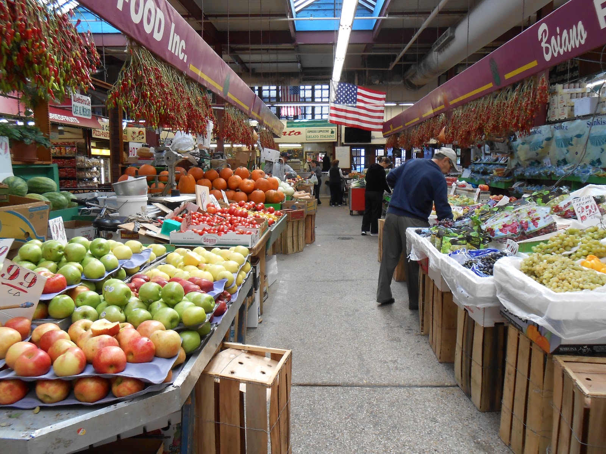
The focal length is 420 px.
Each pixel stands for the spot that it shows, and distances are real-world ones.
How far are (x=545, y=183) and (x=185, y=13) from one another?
30.7ft

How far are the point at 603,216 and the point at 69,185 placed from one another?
14349 mm

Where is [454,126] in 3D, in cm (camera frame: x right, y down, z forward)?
(305, -202, 847)

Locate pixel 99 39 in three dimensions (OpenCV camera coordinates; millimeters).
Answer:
(-5811, -5336, 11977)

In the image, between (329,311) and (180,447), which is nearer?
(180,447)

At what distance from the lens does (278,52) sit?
15719 millimetres

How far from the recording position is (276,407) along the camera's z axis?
6.42 feet

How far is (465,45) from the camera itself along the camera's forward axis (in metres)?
9.46

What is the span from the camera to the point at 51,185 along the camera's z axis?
5070 mm

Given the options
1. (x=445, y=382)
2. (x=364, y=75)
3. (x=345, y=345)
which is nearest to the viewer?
(x=445, y=382)

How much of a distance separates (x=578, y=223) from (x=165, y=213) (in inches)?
164

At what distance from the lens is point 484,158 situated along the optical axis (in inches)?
400

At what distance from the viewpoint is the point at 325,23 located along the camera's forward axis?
12688mm

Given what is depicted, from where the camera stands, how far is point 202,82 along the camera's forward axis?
581 centimetres

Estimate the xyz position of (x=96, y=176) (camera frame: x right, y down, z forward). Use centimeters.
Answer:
(-717, -177, 1461)

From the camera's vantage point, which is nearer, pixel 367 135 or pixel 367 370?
pixel 367 370

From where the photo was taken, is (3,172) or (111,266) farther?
(3,172)

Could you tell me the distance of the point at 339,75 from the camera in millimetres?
10859

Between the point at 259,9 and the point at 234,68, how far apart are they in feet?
24.3

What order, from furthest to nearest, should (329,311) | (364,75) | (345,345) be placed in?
(364,75), (329,311), (345,345)

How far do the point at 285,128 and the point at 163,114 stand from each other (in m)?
16.9

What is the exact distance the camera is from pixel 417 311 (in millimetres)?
4801

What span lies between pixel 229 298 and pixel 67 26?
1.87 metres
